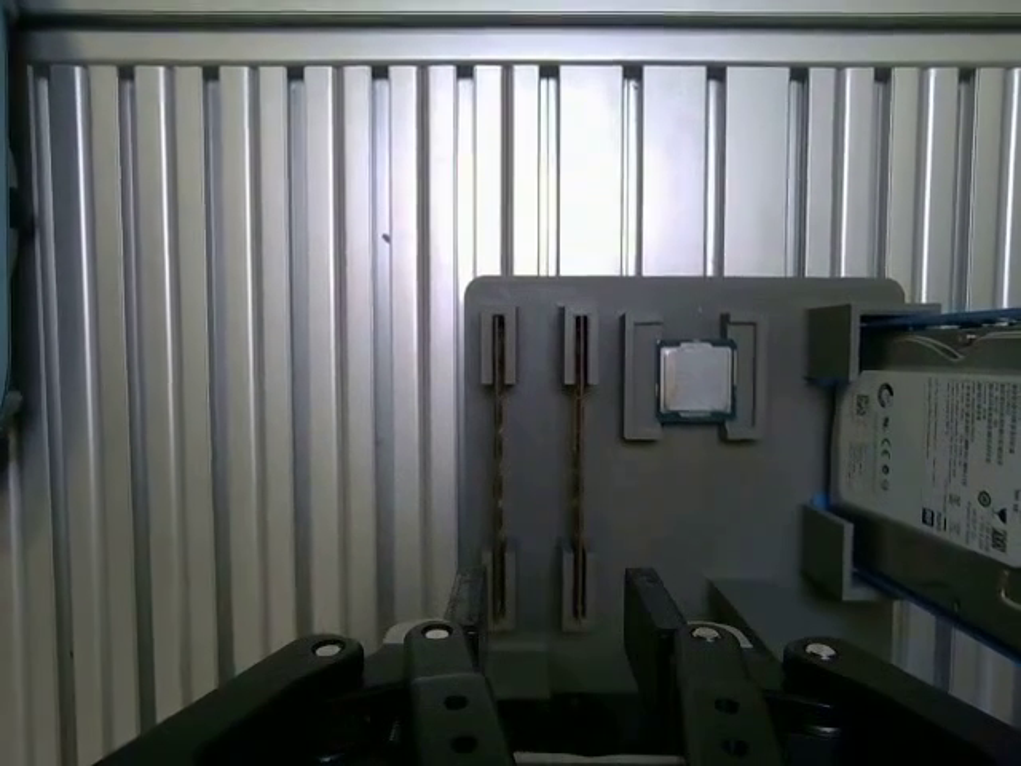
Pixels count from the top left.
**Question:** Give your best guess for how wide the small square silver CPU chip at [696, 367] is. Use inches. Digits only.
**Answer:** 1.3

